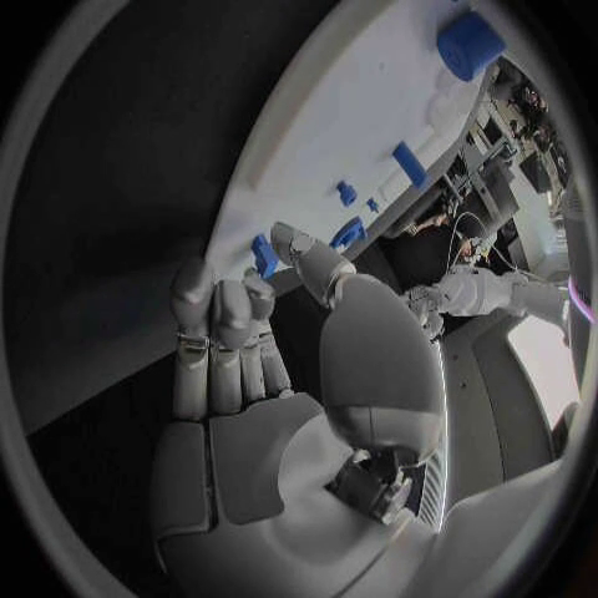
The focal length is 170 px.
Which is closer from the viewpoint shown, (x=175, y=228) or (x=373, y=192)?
(x=175, y=228)

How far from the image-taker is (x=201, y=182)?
68 mm

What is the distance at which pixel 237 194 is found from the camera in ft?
0.264

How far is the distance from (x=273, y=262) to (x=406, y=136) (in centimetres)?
14.3

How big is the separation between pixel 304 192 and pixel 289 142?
1.54 inches

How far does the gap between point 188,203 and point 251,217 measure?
0.042 meters

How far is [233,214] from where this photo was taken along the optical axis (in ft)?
0.299

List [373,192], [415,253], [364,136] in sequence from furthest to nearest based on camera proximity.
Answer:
[415,253] → [373,192] → [364,136]

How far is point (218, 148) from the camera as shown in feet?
0.198

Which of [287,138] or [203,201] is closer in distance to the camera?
[287,138]

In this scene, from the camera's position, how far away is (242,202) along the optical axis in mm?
87

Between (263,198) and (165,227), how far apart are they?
0.195 ft

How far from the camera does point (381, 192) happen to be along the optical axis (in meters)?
0.209

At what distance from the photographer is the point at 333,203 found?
0.137 m

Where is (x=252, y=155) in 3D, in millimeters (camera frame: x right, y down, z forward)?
(-19, -53, 65)

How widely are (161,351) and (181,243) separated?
193mm

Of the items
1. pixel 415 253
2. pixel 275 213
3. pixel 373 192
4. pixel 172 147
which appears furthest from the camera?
pixel 415 253

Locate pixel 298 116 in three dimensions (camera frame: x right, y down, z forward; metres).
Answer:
(0.002, -0.056, 0.050)

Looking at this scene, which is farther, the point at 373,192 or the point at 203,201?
the point at 373,192

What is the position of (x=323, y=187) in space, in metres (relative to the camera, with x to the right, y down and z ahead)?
(0.020, -0.061, 0.104)

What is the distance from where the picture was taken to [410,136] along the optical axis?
0.098 metres

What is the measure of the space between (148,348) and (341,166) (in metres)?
0.256

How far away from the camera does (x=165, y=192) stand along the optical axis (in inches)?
2.29
